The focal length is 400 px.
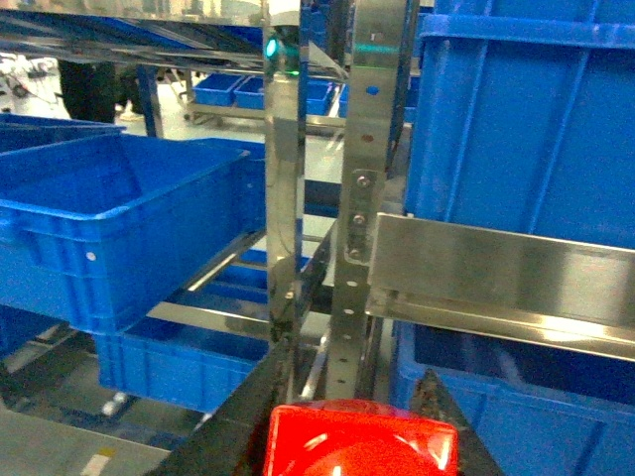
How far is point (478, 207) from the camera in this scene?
1.083 ft

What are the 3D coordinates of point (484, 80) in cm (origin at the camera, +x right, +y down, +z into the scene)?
(11.7, -12.2, 28.8)

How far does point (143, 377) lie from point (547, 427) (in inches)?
31.98

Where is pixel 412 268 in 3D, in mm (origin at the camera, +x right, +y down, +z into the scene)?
(78, 18, 353)

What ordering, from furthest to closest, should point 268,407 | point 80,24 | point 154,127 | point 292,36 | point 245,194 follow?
1. point 154,127
2. point 245,194
3. point 80,24
4. point 292,36
5. point 268,407

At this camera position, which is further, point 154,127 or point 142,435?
point 154,127

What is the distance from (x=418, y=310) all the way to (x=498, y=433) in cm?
27.0

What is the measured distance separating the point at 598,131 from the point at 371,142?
216 mm

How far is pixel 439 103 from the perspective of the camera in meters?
0.304

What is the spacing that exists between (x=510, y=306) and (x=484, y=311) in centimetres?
3.6

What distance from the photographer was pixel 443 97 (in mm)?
300

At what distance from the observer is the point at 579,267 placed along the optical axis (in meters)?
0.323

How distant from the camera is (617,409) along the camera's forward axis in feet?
1.579

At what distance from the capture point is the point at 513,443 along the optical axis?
1.748 feet

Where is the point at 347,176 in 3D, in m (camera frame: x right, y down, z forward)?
(0.028, -0.085, 0.468)

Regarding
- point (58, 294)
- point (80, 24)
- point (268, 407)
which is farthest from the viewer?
point (80, 24)

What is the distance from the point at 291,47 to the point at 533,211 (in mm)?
262

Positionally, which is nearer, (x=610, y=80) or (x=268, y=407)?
(x=268, y=407)

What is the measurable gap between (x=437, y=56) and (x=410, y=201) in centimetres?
12.2

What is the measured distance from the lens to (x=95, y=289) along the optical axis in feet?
1.557

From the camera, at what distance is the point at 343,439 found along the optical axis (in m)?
0.062

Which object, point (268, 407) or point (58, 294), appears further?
point (58, 294)

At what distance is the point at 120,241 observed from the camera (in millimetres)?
471
